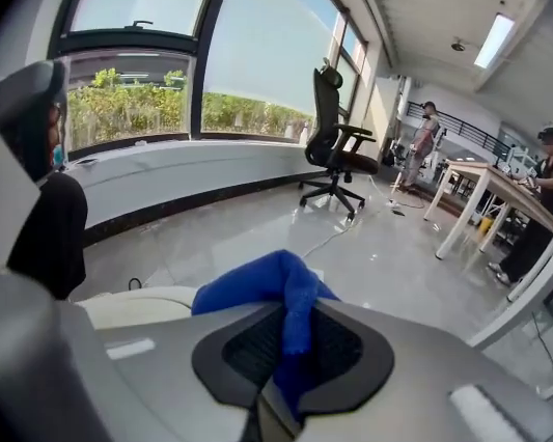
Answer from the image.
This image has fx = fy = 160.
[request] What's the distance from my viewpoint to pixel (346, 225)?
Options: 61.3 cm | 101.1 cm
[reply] 101.1 cm
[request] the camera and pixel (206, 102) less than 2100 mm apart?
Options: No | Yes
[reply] Yes
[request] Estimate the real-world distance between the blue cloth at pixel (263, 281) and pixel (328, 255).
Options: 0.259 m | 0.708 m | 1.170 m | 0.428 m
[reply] 0.708 m
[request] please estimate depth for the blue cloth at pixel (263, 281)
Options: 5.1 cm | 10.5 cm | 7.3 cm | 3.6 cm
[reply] 10.5 cm
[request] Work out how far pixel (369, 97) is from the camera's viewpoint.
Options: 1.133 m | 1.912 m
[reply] 1.912 m
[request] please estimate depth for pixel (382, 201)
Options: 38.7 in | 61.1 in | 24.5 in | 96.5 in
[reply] 61.1 in
